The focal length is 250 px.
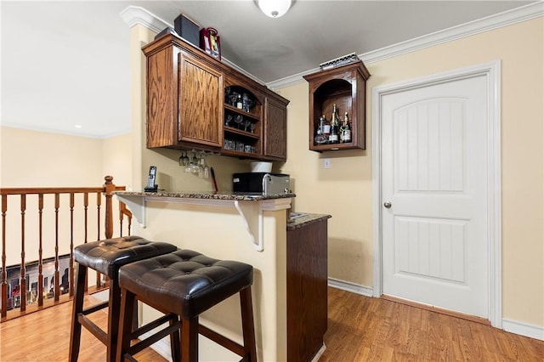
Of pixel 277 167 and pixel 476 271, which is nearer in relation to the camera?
pixel 476 271

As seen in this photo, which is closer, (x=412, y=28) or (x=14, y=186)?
(x=412, y=28)

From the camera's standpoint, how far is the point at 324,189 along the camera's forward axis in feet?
8.91

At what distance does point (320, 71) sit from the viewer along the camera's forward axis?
2.41 metres

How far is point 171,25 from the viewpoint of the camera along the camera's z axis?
1960 mm

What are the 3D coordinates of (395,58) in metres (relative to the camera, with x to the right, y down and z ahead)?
(1.15, -1.14, 2.32)

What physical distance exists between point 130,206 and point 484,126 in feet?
8.98

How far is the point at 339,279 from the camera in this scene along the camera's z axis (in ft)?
8.54

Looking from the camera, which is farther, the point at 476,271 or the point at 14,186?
the point at 14,186

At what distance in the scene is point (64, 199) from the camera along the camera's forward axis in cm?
538

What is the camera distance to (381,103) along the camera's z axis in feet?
7.91

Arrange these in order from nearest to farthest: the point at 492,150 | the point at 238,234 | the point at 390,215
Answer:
the point at 238,234 → the point at 492,150 → the point at 390,215

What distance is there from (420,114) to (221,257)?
2.09 metres

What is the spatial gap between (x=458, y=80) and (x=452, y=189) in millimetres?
907

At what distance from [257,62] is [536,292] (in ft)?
9.68

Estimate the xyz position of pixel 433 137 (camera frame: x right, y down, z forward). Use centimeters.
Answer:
(141, -38, 218)

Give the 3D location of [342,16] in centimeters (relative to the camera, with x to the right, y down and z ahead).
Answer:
(54, -124, 189)

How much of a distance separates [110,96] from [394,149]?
3.78 metres

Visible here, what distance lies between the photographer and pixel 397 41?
7.27 feet

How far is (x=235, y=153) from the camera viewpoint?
92.1 inches

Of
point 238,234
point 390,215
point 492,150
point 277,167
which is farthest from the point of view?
point 277,167

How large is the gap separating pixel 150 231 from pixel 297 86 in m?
2.19

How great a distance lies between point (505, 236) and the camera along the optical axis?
6.15 feet
